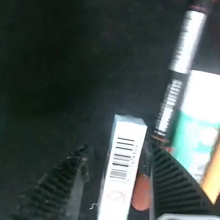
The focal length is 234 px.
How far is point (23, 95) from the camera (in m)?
0.125
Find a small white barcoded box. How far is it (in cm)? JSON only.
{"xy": [122, 170], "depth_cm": 12.3}
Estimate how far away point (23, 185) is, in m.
0.141
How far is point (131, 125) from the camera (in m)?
0.117
